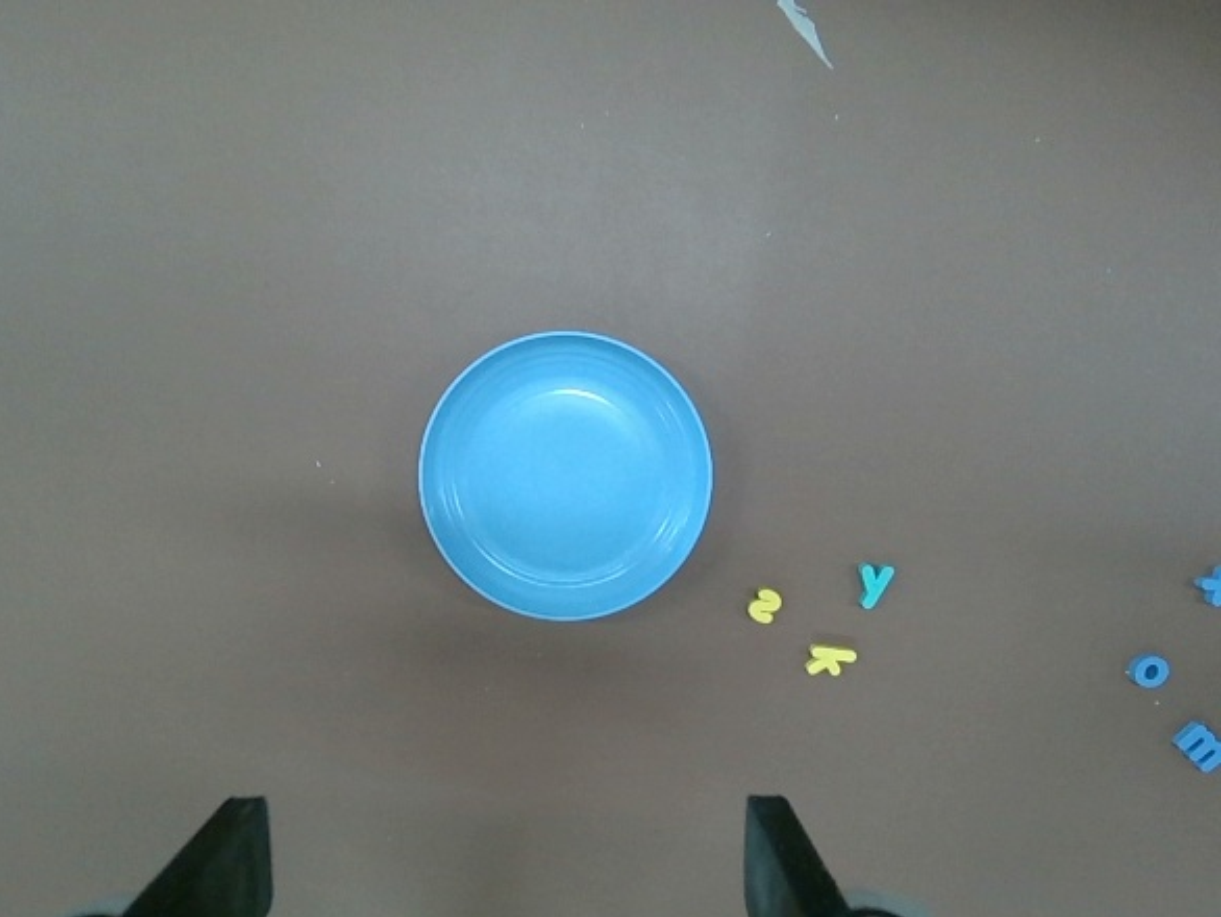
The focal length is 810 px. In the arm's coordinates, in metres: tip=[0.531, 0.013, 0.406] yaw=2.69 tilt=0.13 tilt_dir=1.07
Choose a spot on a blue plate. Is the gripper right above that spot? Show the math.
Blue plate: at (565, 457)
Spot straight below the gripper: (549, 469)
Error right in the picture ≈ 0.011 m
Error up in the picture ≈ 0.007 m
Picture right, in the arm's axes = (cos(yaw), sin(yaw)) = (cos(2.69), sin(2.69)) = (-0.900, 0.436)
Picture up, in the arm's axes = (-sin(yaw), cos(yaw)) = (-0.436, -0.900)
Move = error right × picture right + error up × picture up = 0.011 × (-0.900, 0.436) + 0.007 × (-0.436, -0.900) = (-0.013, -0.002) m
Goal = tip + move = (0.531, 0.013) + (-0.013, -0.002) = (0.518, 0.011) m
Length of the move = √((-0.013)² + (-0.002)²) = 0.013 m
Lined up (within 0.02 m)? 0.013 < 0.02, so yes
